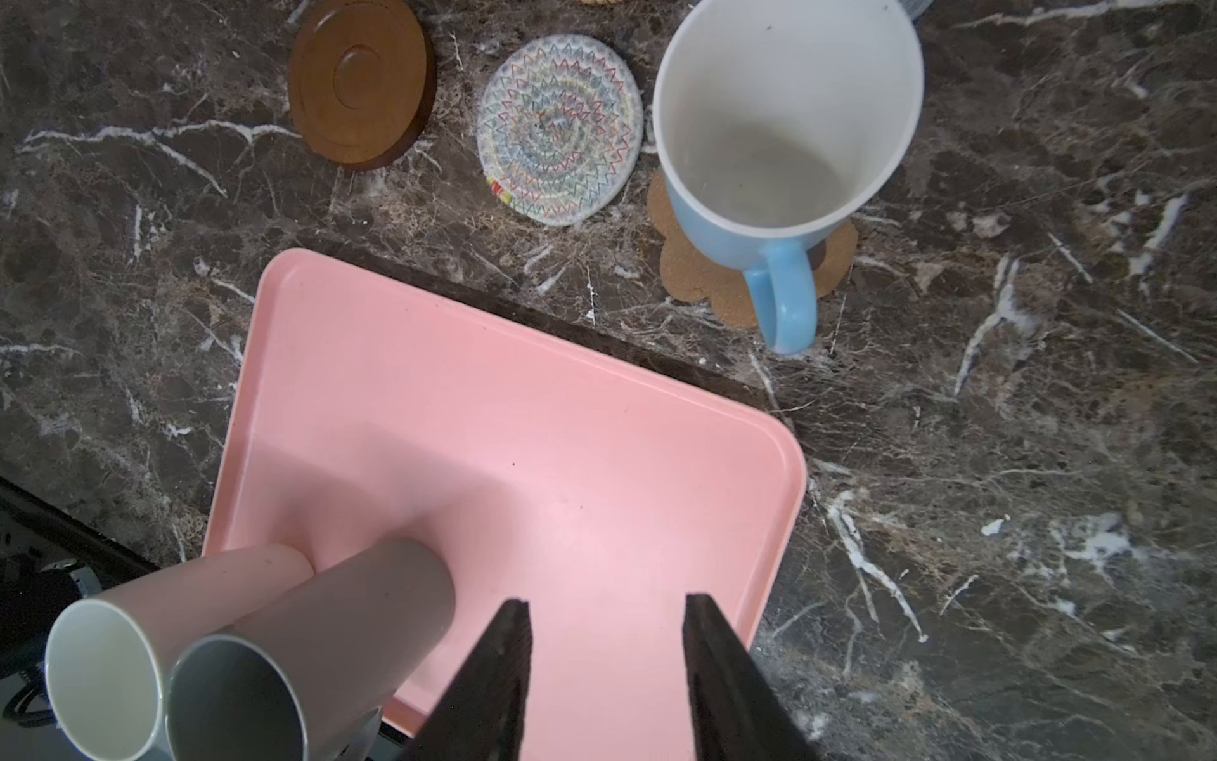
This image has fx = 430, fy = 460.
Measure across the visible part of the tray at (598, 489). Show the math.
Physical size ≈ 38.4 cm
Edge pixels: (226, 444), (754, 631)
Apparent size = √((754 - 226)² + (631 - 444)²) = 560 px
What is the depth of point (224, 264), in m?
0.326
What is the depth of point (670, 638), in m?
0.257
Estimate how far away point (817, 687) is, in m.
0.244
